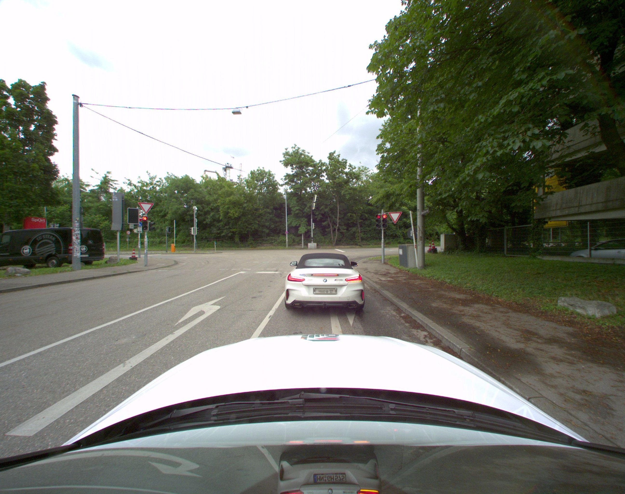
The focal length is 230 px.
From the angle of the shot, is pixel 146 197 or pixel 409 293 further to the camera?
pixel 146 197

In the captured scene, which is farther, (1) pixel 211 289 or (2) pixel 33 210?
(2) pixel 33 210

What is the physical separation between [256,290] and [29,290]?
25.6 ft

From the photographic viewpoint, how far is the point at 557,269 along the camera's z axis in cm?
808

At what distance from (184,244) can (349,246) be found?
29.0 meters

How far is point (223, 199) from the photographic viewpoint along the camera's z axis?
125ft

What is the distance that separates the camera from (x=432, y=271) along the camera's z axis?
406 inches

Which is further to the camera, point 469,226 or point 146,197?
point 146,197

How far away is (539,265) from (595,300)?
20.8ft

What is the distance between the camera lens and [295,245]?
1619 inches

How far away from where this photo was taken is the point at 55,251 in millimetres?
13208

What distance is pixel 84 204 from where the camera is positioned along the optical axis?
4377 centimetres

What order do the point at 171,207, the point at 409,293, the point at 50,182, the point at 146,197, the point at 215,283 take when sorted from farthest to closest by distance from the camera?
the point at 146,197 → the point at 171,207 → the point at 50,182 → the point at 215,283 → the point at 409,293

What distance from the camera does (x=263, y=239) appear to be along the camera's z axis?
41694mm

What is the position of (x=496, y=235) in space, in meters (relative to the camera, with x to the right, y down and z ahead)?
(15.22, -0.85, 19.87)

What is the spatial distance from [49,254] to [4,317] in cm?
1162

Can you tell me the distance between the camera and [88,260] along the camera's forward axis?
552 inches

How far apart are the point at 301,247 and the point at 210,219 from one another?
16.0m

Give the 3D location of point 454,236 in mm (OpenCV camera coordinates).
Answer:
(11443, -733, 19471)

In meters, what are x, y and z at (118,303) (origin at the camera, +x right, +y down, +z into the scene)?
(-5.23, 1.51, 6.16)

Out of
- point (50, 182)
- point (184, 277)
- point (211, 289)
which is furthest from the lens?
point (50, 182)

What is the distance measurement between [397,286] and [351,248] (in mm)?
31651

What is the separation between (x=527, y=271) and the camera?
26.7ft
